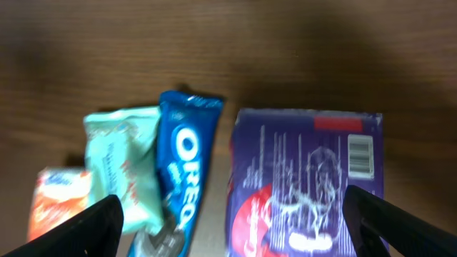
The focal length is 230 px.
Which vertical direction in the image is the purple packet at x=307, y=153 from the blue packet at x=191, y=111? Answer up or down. Down.
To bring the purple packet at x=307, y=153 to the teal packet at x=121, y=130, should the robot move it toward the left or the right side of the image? Left.
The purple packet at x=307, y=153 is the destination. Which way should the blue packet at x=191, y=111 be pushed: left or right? Right.
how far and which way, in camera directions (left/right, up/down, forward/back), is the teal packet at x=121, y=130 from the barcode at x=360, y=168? 19.9 centimeters to the left; 2.7 centimeters up; 4.7 centimeters forward.
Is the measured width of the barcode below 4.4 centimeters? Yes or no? Yes.
